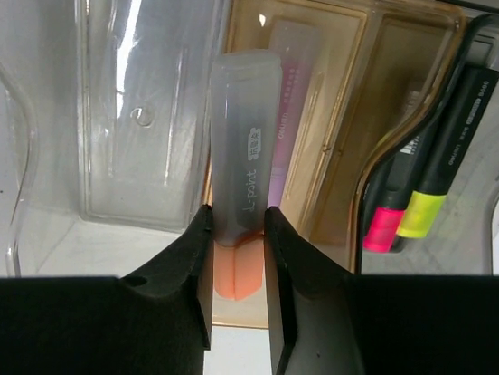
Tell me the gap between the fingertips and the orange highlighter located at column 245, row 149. Approx. 4.3 centimetres.
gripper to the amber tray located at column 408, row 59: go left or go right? Right.
